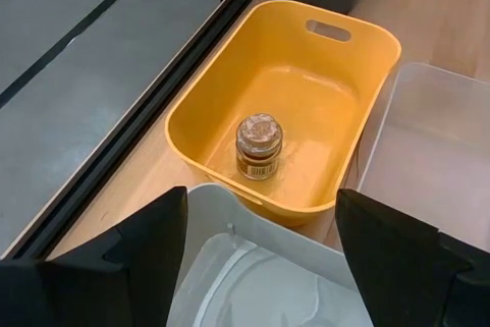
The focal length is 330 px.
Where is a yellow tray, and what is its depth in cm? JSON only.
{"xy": [304, 76], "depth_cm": 37.7}
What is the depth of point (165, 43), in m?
1.719
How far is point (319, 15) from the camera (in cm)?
32.3
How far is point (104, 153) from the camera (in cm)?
32.5
